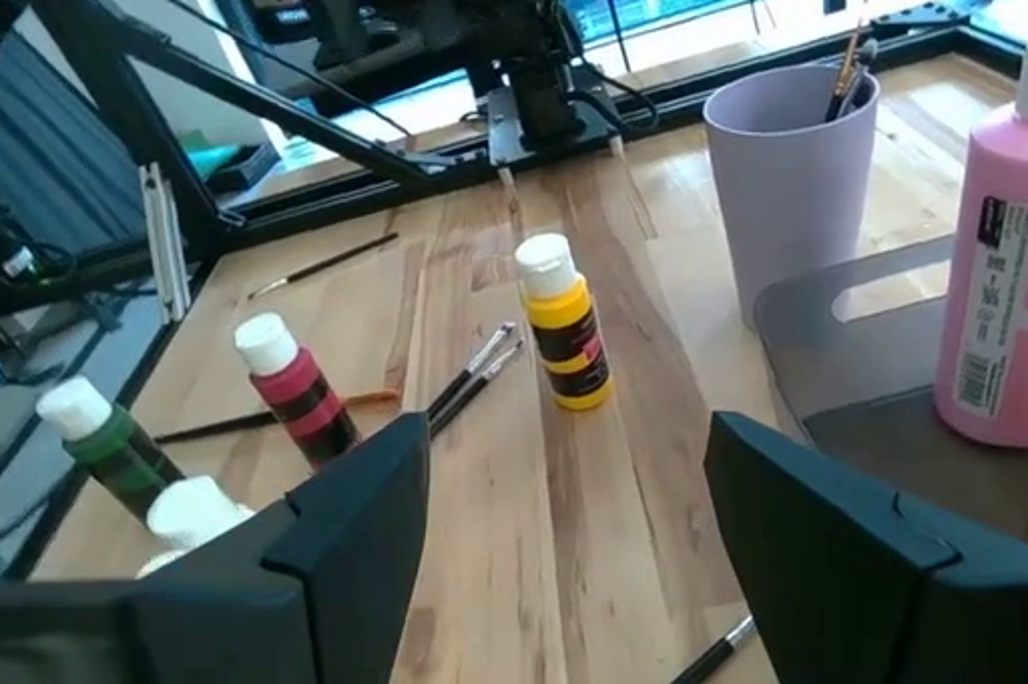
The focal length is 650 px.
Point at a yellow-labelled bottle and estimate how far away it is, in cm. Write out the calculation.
Location: (555, 289)
Endpoints: (533, 330), (595, 312)
Size in the image = √((595 − 533)² + (330 − 312)²) = 65 px
Real size ≈ 3.2 cm
Depth = focal length × real size / size in the image = 650 × 3.2 / 65 = 32.0 cm
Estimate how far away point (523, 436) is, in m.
0.357
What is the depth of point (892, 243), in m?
0.397
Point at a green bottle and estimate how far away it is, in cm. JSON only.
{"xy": [109, 444], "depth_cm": 33.9}
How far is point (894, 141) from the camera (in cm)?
48.2
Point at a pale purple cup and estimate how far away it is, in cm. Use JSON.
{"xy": [788, 159], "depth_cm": 28.1}
